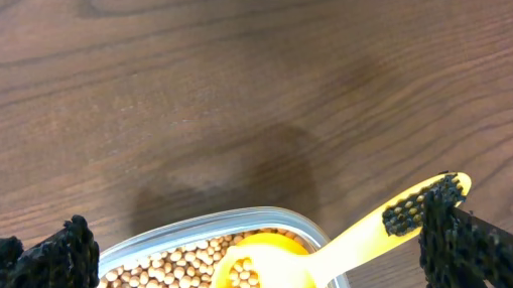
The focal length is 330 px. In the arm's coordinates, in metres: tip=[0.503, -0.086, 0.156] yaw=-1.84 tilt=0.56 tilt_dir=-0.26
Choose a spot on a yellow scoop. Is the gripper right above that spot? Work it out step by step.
Yellow scoop: pixel (295, 272)
Going straight down, the gripper lands at: (248, 207)
Gap right in the image ~ 0.026 m
Gap up in the image ~ -0.034 m
Image right, in the arm's axes = (cos(yaw), sin(yaw)) = (cos(-1.84), sin(-1.84)) = (-0.266, -0.964)
Image up, in the arm's axes = (-sin(yaw), cos(yaw)) = (0.964, -0.266)
Move = gap right * image right + gap up * image up = 0.026 * (-0.266, -0.964) + (-0.034) * (0.964, -0.266) = (-0.040, -0.016) m
Target = tip + move = (0.503, -0.086) + (-0.040, -0.016) = (0.463, -0.102) m
Distance to move = sqrt((-0.040)**2 + (-0.016)**2) = 0.043 m
Lined up (within 0.02 m)? 0.043 >= 0.02, so no
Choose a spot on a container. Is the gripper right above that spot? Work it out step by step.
Container: pixel (231, 222)
Going straight down, the gripper lands at: (248, 207)
Gap right in the image ~ -0.009 m
Gap up in the image ~ -0.008 m
Image right, in the arm's axes = (cos(yaw), sin(yaw)) = (cos(-1.84), sin(-1.84)) = (-0.266, -0.964)
Image up, in the arm's axes = (-sin(yaw), cos(yaw)) = (0.964, -0.266)
Move = gap right * image right + gap up * image up = -0.009 * (-0.266, -0.964) + (-0.008) * (0.964, -0.266) = (-0.005, 0.011) m
Target = tip + move = (0.503, -0.086) + (-0.005, 0.011) = (0.498, -0.075) m
Distance to move = sqrt((-0.005)**2 + 0.011**2) = 0.012 m
Lined up (within 0.02 m)? 0.012 < 0.02, so yes
